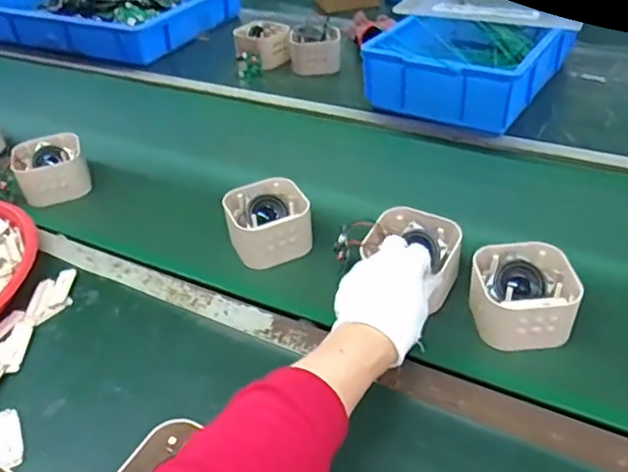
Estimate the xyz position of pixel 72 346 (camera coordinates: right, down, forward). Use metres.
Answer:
(-0.239, 0.110, 0.590)

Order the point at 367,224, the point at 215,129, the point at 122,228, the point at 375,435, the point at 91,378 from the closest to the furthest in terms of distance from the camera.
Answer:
the point at 375,435 → the point at 91,378 → the point at 367,224 → the point at 122,228 → the point at 215,129

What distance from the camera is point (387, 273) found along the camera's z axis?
509 millimetres

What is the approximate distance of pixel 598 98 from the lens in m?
0.93

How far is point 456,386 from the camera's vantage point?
1.697 ft

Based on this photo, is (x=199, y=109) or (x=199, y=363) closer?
(x=199, y=363)

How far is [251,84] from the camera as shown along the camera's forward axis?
110.1cm

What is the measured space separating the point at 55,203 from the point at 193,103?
0.33 m

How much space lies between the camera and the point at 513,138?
0.85 metres

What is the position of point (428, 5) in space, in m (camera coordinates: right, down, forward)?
(0.195, -0.393, 1.015)

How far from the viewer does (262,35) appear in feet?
3.62

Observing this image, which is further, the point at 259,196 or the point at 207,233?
the point at 207,233

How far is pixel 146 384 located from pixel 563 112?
0.71 metres

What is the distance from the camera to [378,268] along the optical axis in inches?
20.24

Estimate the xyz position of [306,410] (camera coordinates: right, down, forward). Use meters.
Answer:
(-0.004, 0.105, 0.357)

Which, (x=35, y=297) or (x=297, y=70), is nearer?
(x=35, y=297)

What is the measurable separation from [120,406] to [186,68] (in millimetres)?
891

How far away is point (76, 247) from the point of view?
2.340 ft

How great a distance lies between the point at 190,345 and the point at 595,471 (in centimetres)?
36.8

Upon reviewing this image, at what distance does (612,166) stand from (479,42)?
40.3 centimetres

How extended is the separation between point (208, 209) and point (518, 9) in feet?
1.96

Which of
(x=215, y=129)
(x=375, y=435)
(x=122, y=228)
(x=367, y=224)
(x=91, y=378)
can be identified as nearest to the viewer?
(x=375, y=435)

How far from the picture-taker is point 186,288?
2.136 ft
